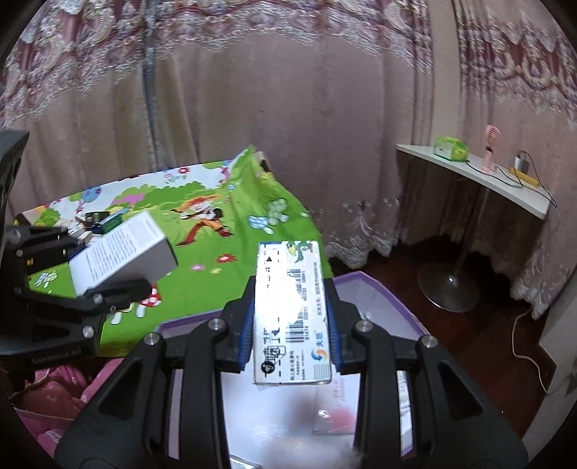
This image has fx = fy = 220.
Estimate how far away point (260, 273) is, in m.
0.104
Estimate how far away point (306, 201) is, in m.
0.874
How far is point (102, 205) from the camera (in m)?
0.574
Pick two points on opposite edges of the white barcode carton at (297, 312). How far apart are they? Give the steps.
Actual size ≈ 3.1 cm
Endpoints: (254, 314), (326, 311)
Apparent size = √((326 − 254)² + (314 − 311)²) = 72 px
